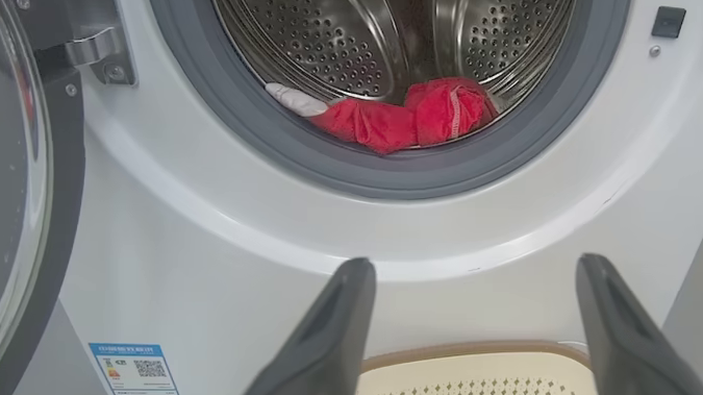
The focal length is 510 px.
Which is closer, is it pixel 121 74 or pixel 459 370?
pixel 121 74

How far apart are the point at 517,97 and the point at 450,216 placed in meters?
0.121

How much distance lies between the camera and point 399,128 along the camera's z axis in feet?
1.615

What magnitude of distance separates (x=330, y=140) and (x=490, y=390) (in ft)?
1.033

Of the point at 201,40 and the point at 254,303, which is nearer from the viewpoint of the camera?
the point at 201,40

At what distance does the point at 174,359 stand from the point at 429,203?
30.9 cm

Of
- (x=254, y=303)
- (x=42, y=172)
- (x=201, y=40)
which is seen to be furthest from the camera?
(x=254, y=303)

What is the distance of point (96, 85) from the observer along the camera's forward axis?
16.62 inches

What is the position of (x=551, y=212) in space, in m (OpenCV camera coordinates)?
(0.181, 0.013, 0.437)

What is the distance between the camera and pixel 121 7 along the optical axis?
39.2cm

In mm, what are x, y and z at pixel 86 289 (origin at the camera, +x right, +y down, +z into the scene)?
(-230, 84, 511)

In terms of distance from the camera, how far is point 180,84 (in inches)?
16.49

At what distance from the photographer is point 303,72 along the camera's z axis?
52.5 cm

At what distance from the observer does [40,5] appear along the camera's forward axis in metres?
0.338

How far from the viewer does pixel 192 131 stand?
43.7cm

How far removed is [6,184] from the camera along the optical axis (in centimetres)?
26.5

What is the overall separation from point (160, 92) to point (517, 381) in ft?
1.420

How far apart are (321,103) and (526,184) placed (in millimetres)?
199

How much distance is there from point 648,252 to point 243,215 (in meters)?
0.373

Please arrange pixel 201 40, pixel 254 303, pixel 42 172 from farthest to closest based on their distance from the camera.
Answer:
pixel 254 303
pixel 201 40
pixel 42 172

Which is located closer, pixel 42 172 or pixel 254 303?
pixel 42 172

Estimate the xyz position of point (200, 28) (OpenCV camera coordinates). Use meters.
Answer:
(-0.102, -0.118, 0.396)

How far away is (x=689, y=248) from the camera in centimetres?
42.8
